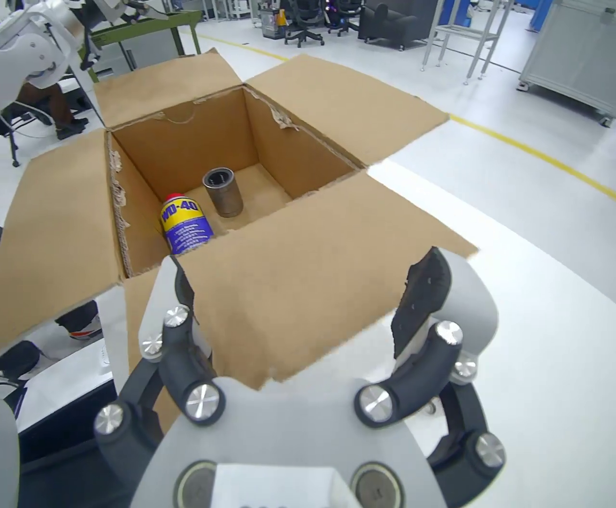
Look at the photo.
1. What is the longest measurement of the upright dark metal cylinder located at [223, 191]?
Roughly 8.5cm
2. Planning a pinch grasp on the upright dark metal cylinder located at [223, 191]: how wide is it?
Roughly 4.9cm
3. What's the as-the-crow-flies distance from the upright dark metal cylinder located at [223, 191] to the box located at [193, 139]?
Roughly 12.6cm
